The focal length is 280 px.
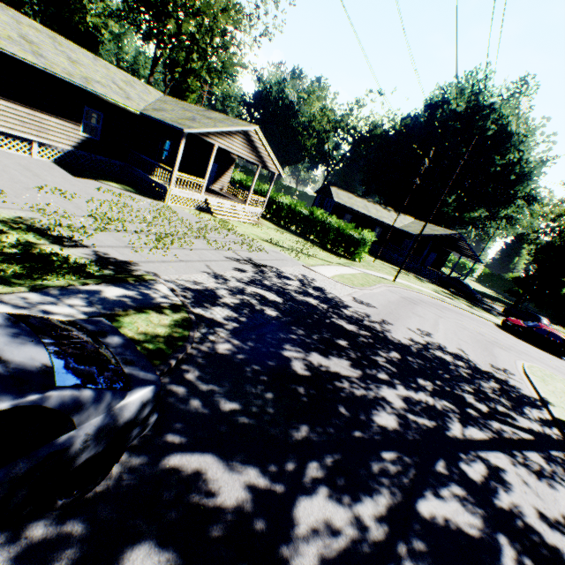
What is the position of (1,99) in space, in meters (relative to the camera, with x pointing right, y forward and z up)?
(-13.55, 13.61, 8.82)

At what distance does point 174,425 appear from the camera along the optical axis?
14.3ft

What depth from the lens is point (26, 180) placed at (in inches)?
465

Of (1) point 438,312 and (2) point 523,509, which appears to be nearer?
(2) point 523,509

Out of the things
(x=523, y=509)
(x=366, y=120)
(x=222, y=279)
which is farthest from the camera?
(x=366, y=120)

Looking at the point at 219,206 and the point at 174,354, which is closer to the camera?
the point at 174,354

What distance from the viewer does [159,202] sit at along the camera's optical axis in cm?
1750

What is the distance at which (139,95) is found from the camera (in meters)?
19.5

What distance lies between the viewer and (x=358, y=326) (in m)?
11.3

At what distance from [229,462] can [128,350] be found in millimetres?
2203

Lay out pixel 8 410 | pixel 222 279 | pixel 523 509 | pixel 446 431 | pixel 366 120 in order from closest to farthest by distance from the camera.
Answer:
pixel 8 410 → pixel 523 509 → pixel 446 431 → pixel 222 279 → pixel 366 120

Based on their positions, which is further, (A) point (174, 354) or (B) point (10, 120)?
(B) point (10, 120)

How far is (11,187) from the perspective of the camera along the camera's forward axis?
10508 mm

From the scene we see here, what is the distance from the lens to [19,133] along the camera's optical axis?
48.0 ft

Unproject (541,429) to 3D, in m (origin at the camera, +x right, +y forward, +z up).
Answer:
(8.50, 9.27, -4.82)

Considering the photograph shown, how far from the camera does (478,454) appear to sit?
6684 mm

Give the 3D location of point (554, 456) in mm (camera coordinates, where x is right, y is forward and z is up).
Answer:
(7705, 7992, -4933)

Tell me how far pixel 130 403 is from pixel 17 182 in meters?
13.1

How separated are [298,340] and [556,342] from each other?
25351mm

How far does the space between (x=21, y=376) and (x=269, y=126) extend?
76152 millimetres

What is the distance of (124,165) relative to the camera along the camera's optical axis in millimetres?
19531

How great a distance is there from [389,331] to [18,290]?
39.3 feet

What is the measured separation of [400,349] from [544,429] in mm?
4969
